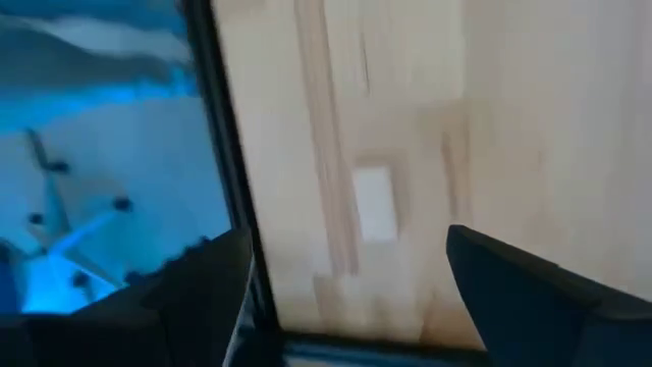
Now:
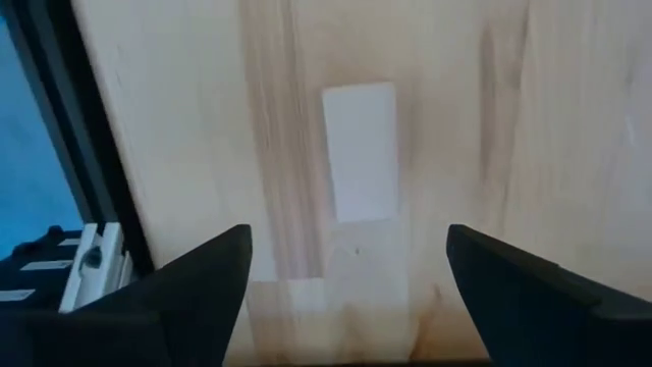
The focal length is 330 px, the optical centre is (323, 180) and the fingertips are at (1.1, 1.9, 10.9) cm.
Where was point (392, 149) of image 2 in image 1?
[393, 199]
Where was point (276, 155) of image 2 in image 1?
[331, 202]
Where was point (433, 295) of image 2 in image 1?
[431, 296]
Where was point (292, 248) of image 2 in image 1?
[341, 258]
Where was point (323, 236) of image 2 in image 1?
[358, 250]
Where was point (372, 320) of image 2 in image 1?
[392, 308]
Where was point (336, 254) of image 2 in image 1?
[366, 262]
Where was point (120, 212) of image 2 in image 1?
[250, 225]
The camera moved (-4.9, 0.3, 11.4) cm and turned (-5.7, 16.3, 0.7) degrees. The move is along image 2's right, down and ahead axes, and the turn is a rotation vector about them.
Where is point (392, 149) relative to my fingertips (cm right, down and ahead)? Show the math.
Match in image 1: (393, 199)
Lens distortion: small
With the camera's turn undone = (393, 199) rotated by (5.7, -16.3, -0.7) degrees = (298, 166)
Shift in x = 298 - 392 = -94 px
Pixels from centre = 298 - 323 = -25 px
Depth = (focal length * move right - pixels from centre * move ahead) / shift = (330 * (-4.9) - (-25) * 11.4) / (-94) = (-1617 - (-285)) / (-94) = -1332 / (-94) = 14.2 cm
Right of the camera = (x - centre x) * depth / focal length = (392 - 323) * 14.2 / 330 = 3.0 cm
Down from the camera = (y - centre y) * depth / focal length = (149 - 180) * 14.2 / 330 = -1.3 cm
From the fingertips = (right, down, depth) - fingertips = (3.0, -1.3, 14.2) - (1.1, 1.9, 10.9) = (1.9, -3.2, 3.3) cm
Between the fingers? no
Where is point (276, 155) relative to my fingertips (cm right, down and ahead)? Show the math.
Match in image 1: (331, 202)
Lens distortion: small
With the camera's turn undone = (331, 202) rotated by (5.7, -16.3, -0.7) degrees = (235, 170)
Shift in x = 235 - 276 = -41 px
Pixels from centre = 235 - 323 = -88 px
Depth = (focal length * move right - pixels from centre * move ahead) / shift = (330 * (-4.9) - (-88) * 11.4) / (-41) = (-1617 - (-1003.2)) / (-41) = -613.8 / (-41) = 15.0 cm
Right of the camera = (x - centre x) * depth / focal length = (276 - 323) * 15.0 / 330 = -2.1 cm
Down from the camera = (y - centre y) * depth / focal length = (155 - 180) * 15.0 / 330 = -1.1 cm
From the fingertips = (right, down, depth) - fingertips = (-2.1, -1.1, 15.0) - (1.1, 1.9, 10.9) = (-3.2, -3.0, 4.1) cm
Between the fingers? no
